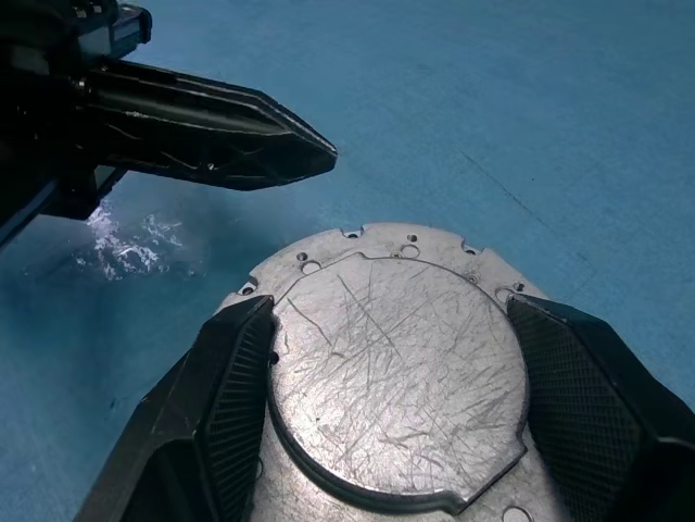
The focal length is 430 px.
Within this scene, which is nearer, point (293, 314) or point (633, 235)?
point (293, 314)

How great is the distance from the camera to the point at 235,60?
0.846 ft

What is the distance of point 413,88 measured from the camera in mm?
237

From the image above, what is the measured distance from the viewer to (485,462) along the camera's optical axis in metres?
0.078

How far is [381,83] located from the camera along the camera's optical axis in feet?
0.792

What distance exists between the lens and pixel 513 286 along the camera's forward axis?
0.106 meters

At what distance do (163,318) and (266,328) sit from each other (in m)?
0.071

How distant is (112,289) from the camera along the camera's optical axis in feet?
0.510

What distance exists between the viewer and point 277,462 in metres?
0.082

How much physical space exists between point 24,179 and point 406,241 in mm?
95

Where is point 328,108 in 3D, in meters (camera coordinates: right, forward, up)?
(-0.008, 0.227, 0.081)

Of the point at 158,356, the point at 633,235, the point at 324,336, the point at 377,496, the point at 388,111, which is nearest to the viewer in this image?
the point at 377,496

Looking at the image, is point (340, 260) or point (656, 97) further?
point (656, 97)

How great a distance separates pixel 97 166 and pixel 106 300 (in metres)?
0.054

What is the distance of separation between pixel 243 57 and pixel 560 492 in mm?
267

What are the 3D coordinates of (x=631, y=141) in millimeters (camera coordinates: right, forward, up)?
(141, 208, 59)

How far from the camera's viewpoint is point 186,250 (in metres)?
0.168

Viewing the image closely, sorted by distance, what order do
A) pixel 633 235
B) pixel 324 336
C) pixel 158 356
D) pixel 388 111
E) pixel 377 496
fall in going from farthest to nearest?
pixel 388 111, pixel 633 235, pixel 158 356, pixel 324 336, pixel 377 496

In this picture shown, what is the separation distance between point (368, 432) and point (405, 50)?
0.806ft

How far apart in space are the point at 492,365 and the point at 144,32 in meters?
0.152

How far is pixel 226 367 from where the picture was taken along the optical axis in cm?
7.2

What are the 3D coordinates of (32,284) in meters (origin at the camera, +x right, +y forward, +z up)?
(-0.114, 0.156, -0.008)

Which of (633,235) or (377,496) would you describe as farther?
(633,235)
